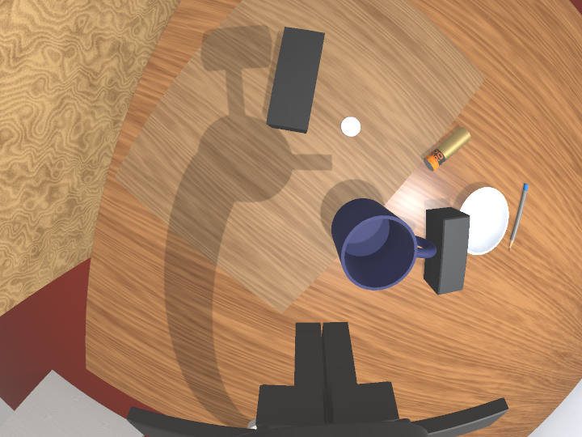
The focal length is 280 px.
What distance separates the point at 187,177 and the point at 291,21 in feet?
0.708

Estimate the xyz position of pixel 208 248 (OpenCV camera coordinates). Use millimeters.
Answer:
(-99, 36, 325)

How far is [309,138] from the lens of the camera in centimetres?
29.0

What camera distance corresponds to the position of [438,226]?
0.897 ft

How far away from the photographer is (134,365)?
389 millimetres

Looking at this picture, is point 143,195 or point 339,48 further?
point 143,195

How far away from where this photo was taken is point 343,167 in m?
0.297

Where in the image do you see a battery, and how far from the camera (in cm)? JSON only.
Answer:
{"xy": [447, 149], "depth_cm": 26.9}

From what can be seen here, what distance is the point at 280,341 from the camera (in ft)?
1.170

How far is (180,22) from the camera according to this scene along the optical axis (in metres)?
0.257

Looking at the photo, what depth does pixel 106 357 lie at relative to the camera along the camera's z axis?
0.391 metres

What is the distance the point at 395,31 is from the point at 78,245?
884 millimetres

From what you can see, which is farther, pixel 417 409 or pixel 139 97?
pixel 417 409

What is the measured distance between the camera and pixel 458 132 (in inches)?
10.52

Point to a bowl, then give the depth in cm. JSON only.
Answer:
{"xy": [486, 219], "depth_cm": 30.1}

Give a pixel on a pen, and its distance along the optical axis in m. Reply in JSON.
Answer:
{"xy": [519, 214], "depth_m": 0.294}

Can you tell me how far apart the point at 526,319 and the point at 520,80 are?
392mm

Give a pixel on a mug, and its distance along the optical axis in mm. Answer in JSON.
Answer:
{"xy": [376, 244], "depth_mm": 313}

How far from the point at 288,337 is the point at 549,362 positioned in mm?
622

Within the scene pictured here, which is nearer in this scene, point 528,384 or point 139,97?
point 139,97

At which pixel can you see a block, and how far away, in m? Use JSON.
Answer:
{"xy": [295, 79], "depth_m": 0.226}

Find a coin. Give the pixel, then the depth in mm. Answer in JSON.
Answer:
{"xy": [350, 126], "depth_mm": 283}

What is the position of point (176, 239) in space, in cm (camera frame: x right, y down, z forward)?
(-14.2, 2.6, 32.4)
